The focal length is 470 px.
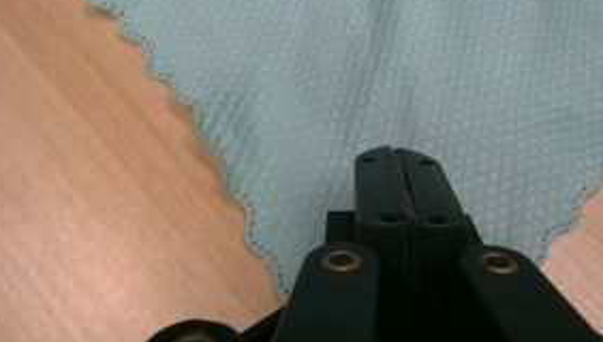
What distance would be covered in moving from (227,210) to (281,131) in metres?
0.02

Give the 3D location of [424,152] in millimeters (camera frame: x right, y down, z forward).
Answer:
(32, -5, 117)

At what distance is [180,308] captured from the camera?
4.19 inches

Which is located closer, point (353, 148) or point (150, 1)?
point (353, 148)

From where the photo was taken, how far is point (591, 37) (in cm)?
12.9

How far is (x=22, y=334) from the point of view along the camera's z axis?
4.19 inches

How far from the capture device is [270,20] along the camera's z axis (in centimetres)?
13.5

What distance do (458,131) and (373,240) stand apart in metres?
0.06

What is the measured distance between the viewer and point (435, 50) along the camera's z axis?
129mm

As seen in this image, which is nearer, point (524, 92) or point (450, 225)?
point (450, 225)

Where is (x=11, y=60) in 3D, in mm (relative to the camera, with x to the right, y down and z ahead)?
(-77, -30, 134)

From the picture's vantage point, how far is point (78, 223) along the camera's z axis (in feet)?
0.38

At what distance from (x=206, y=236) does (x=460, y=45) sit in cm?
8.7

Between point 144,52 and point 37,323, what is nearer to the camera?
point 37,323

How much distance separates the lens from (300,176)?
0.12m

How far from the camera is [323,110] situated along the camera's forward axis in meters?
0.12

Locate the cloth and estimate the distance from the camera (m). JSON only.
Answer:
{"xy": [437, 35], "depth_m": 0.130}

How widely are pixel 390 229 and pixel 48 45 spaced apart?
112 mm
